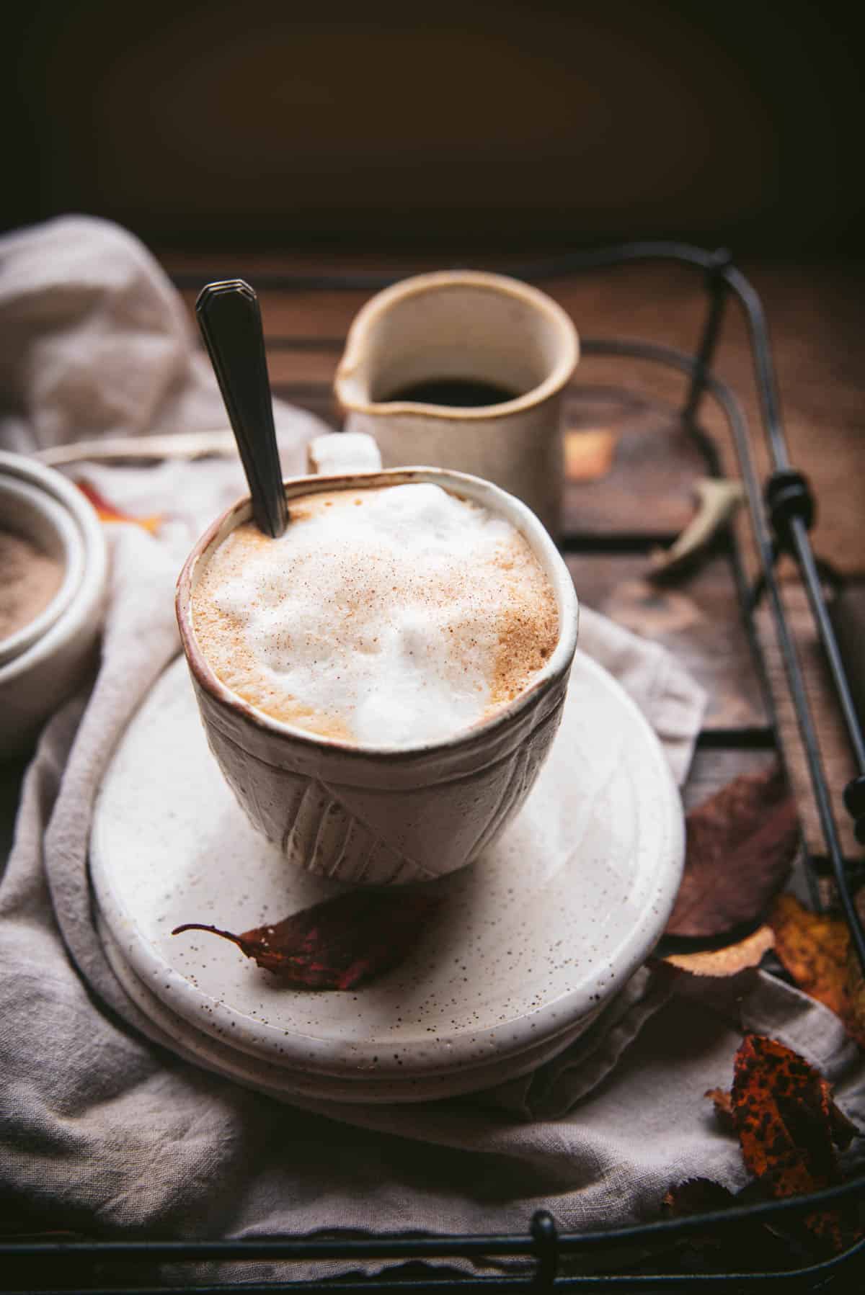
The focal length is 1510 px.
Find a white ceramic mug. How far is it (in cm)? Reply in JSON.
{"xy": [383, 785], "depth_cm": 34.5}
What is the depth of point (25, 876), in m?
0.42
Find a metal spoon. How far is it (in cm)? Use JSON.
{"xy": [245, 392], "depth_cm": 37.2}
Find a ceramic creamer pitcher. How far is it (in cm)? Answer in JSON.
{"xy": [464, 379], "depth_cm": 52.1}
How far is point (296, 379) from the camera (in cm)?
67.1
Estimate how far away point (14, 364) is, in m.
0.57
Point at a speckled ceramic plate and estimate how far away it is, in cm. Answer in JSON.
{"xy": [470, 948], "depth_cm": 39.3}
